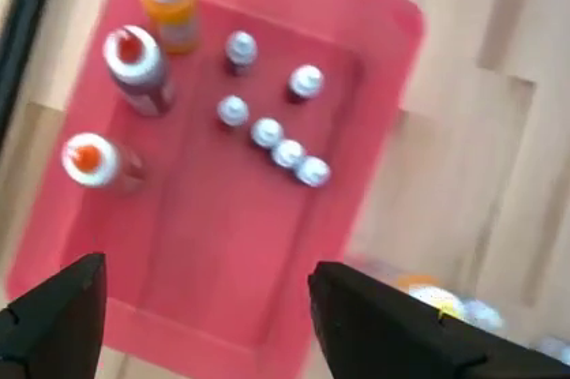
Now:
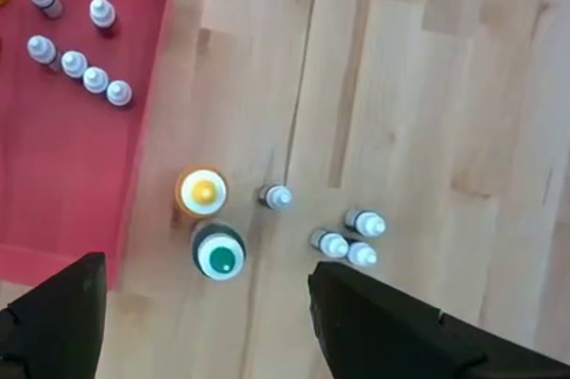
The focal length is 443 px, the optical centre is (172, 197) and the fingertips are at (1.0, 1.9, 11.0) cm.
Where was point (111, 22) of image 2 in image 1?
[315, 92]
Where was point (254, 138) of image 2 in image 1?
[441, 236]
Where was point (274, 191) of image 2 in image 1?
[460, 302]
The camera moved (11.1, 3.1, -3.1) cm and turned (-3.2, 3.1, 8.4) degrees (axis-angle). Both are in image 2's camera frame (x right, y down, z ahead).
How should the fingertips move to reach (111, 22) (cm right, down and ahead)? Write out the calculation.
Same point in image 1: (315, 92)
Lens distortion: small
Corrected for the turn = (315, 92) rotated by (3.2, -3.1, -8.4) degrees = (273, 49)
Disparity in x = 273 - 111 = 162 px
Pixels from centre = 273 - 172 = 101 px
Depth = (focal length * move right - pixels from centre * move ahead) / disparity = (443 * 11.1 - 101 * (-3.1)) / 162 = (4917.3 - (-313.1)) / 162 = 5230.4 / 162 = 32.3 cm
Right of the camera = (x - centre x) * depth / focal length = (111 - 172) * 32.3 / 443 = -4.4 cm
Down from the camera = (y - centre y) * depth / focal length = (22 - 197) * 32.3 / 443 = -12.8 cm
Offset = (right, down, depth) - fingertips = (-4.4, -12.8, 32.3) - (1.0, 1.9, 11.0) = (-5.4, -14.7, 21.3) cm
Between the fingers? no
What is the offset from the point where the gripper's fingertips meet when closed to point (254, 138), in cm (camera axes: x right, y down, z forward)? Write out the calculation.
Same point in image 1: (441, 236)
Lens distortion: small
Corrected for the turn = (441, 236) rotated by (3.2, -3.1, -8.4) degrees = (410, 174)
Disparity in x = 410 - 254 = 156 px
Pixels from centre = 410 - 172 = 238 px
Depth = (focal length * move right - pixels from centre * move ahead) / disparity = (443 * 11.1 - 238 * (-3.1)) / 156 = (4917.3 - (-737.8)) / 156 = 5655.1 / 156 = 36.3 cm
Right of the camera = (x - centre x) * depth / focal length = (254 - 172) * 36.3 / 443 = 6.7 cm
Down from the camera = (y - centre y) * depth / focal length = (138 - 197) * 36.3 / 443 = -4.8 cm
Offset = (right, down, depth) - fingertips = (6.7, -4.8, 36.3) - (1.0, 1.9, 11.0) = (5.7, -6.7, 25.3) cm
Between the fingers? no
